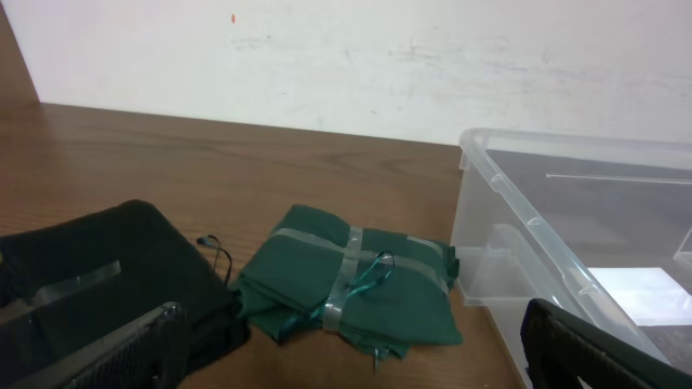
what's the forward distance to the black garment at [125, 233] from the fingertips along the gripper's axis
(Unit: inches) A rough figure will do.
7
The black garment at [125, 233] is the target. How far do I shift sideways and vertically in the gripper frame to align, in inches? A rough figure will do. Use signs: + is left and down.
7, 3
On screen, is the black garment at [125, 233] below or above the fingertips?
above
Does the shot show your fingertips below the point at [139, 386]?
no
